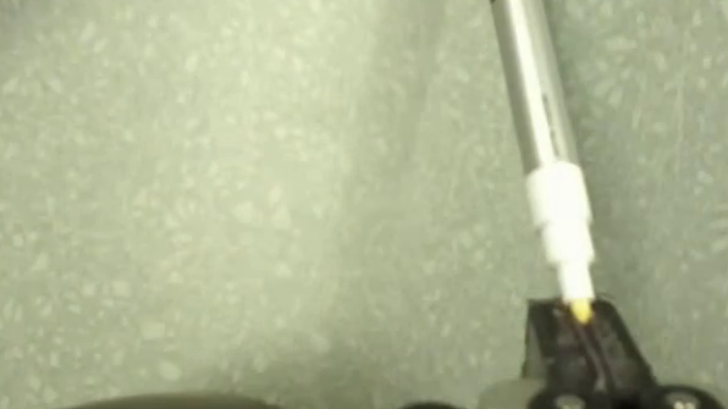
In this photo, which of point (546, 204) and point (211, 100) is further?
point (211, 100)

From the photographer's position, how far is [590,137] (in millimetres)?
208

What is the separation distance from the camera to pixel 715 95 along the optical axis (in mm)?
202

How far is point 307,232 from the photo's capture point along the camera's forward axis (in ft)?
0.722

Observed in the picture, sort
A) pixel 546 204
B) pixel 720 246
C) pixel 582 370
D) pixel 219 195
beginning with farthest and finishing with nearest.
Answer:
pixel 219 195, pixel 720 246, pixel 546 204, pixel 582 370

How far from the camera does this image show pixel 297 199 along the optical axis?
221mm

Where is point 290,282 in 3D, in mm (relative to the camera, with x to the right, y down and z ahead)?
(-18, 19, 220)

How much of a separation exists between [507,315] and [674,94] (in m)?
0.064

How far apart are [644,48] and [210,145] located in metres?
0.107

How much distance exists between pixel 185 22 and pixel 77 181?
49 mm

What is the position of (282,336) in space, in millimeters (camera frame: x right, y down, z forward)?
(-20, 33, 220)

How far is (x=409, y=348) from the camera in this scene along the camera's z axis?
213 mm

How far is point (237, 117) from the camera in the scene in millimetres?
225

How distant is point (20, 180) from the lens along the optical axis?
0.773 feet

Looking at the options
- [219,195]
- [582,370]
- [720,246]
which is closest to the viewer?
[582,370]

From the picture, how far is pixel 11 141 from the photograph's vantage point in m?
0.237

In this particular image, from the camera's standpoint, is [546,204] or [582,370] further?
[546,204]

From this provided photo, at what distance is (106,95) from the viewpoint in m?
0.232

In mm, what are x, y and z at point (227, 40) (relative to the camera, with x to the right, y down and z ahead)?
(-33, -40, 226)

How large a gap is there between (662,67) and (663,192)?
0.029 meters

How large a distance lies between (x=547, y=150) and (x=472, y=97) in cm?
4.2

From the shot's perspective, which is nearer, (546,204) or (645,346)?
(546,204)

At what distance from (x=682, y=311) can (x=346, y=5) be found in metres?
0.108
